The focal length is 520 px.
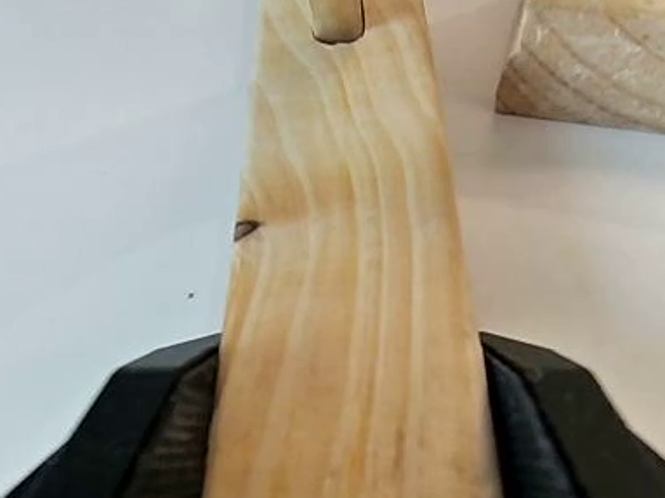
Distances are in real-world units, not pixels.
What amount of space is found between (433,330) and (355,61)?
6.1cm

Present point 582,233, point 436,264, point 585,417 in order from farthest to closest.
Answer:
point 582,233 > point 436,264 > point 585,417

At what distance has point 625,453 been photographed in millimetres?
57

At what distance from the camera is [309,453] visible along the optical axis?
7.0 cm

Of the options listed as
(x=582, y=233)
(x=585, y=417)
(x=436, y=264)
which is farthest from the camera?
(x=582, y=233)

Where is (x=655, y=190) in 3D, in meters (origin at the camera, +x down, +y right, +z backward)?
(-0.012, 0.067, -0.110)

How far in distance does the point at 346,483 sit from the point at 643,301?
67 millimetres

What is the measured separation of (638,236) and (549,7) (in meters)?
0.05

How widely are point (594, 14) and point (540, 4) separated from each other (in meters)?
0.01

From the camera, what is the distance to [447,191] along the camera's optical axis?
94mm

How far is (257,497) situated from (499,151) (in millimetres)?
93

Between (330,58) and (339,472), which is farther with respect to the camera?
(330,58)

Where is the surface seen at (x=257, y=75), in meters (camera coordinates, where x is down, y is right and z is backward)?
(-0.035, -0.015, -0.113)

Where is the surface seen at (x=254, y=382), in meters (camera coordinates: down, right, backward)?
(0.020, -0.012, -0.077)

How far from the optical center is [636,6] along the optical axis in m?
0.11

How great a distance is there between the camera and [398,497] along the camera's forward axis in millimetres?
67

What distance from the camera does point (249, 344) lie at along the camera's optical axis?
8.1 cm

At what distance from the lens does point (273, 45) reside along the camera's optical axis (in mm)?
116

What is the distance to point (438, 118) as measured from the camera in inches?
4.07

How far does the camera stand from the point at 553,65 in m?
0.12

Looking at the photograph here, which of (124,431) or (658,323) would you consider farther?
(658,323)

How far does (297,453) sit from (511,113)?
9.7 centimetres

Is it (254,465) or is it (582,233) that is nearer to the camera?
(254,465)
